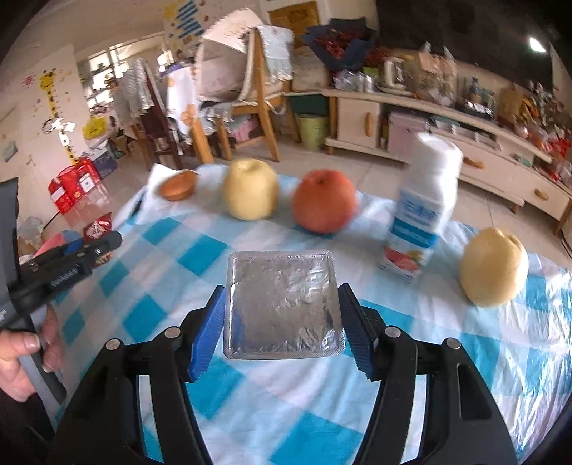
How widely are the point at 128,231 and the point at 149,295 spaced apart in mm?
179

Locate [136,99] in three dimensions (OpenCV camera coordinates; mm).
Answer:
(-918, -834, 948)

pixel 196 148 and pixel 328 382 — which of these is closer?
pixel 328 382

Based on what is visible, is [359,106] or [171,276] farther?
[359,106]

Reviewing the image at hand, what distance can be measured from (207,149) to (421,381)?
61.82 inches

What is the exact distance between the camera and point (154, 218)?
1.139ft

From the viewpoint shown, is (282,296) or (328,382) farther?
(328,382)

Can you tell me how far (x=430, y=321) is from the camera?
16.1 cm

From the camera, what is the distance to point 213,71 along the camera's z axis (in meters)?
1.044

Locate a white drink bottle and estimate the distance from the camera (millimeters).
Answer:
[425,211], 144 millimeters

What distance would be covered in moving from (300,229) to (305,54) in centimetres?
144.6

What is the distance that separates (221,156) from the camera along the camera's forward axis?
1.617 metres

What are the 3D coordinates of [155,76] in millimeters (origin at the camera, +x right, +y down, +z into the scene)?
(-788, -970, 918)

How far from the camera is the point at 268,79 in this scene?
3.481ft

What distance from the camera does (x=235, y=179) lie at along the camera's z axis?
10.24 inches

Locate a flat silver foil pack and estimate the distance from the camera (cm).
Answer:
(282,303), 11.7 cm

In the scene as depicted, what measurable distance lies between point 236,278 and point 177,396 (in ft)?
0.272

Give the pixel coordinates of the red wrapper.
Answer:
[97,226]

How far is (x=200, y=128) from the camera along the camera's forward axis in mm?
1263

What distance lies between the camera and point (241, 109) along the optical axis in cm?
122.3
